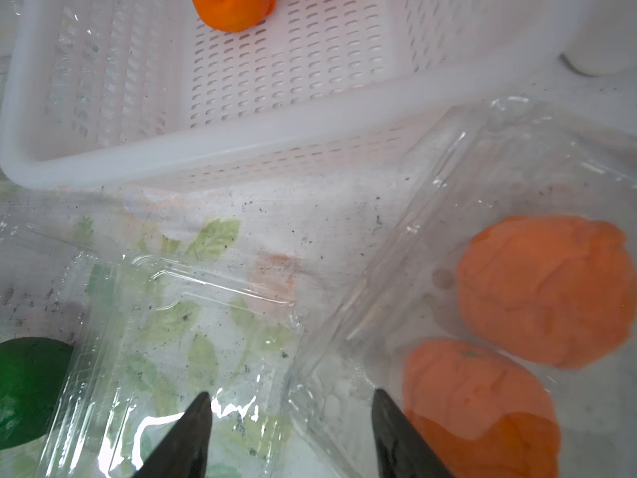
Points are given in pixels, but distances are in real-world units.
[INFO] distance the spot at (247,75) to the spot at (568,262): 9.6 inches
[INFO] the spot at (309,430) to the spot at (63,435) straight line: 8.3 inches
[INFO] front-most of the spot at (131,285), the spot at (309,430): the spot at (309,430)
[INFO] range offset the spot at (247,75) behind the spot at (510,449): 5.1 inches
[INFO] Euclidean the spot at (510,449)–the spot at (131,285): 10.2 inches
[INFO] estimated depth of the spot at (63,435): 7.6 inches
